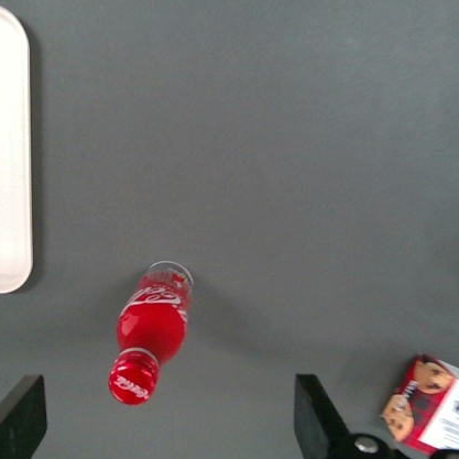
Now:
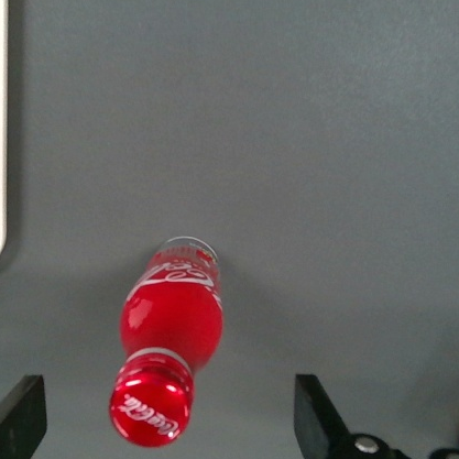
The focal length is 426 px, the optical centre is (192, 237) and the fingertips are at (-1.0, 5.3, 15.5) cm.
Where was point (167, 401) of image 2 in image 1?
[142, 378]
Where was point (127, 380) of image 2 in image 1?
[118, 366]
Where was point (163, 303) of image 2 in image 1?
[143, 318]
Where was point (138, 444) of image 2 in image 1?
[123, 402]
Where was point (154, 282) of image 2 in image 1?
[138, 303]
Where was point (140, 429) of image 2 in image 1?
[125, 394]
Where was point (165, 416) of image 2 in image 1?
[140, 387]
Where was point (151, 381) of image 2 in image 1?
[132, 367]
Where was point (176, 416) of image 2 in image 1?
[146, 387]
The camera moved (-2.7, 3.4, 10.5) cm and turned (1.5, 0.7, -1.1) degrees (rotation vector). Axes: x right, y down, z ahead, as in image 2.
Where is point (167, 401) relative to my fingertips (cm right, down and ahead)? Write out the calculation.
Same point in image 1: (142, 378)
Lens distortion: small
Without the rotation = (142, 378) rotated by (-1.5, -0.7, 1.1) degrees = (133, 390)
Shift in x = 133 − 167 = -34 px
Pixels from centre = 133 − 192 = -59 px
Depth = (focal length × move right − pixels from centre × move ahead) ÷ shift = (426 × (-2.7) − (-59) × 10.5) ÷ (-34) = (-1150.2 − (-619.5)) ÷ (-34) = -530.7 ÷ (-34) = 15.6 cm
Right of the camera = (x − centre x) × depth ÷ focal length = (167 − 192) × 15.6 ÷ 426 = -0.9 cm
Down from the camera = (y − centre y) × depth ÷ focal length = (401 − 237) × 15.6 ÷ 426 = 6.0 cm
From the fingertips = (right, down, depth) − fingertips = (-0.9, 6.0, 15.6) − (-1.0, 5.3, 15.5) = (0.1, 0.7, 0.1) cm
Between the fingers? yes
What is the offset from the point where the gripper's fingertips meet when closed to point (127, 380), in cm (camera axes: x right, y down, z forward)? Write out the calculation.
Same point in image 1: (118, 366)
Lens distortion: small
Without the rotation = (118, 366) rotated by (-1.5, -0.7, 1.1) degrees = (109, 377)
Shift in x = 109 − 127 = -18 px
Pixels from centre = 109 − 192 = -83 px
Depth = (focal length × move right − pixels from centre × move ahead) ÷ shift = (426 × (-2.7) − (-83) × 10.5) ÷ (-18) = (-1150.2 − (-871.5)) ÷ (-18) = -278.7 ÷ (-18) = 15.5 cm
Right of the camera = (x − centre x) × depth ÷ focal length = (127 − 192) × 15.5 ÷ 426 = -2.4 cm
Down from the camera = (y − centre y) × depth ÷ focal length = (380 − 237) × 15.5 ÷ 426 = 5.2 cm
From the fingertips = (right, down, depth) − fingertips = (-2.4, 5.2, 15.5) − (-1.0, 5.3, 15.5) = (-1.4, -0.1, 0.0) cm
Between the fingers? yes
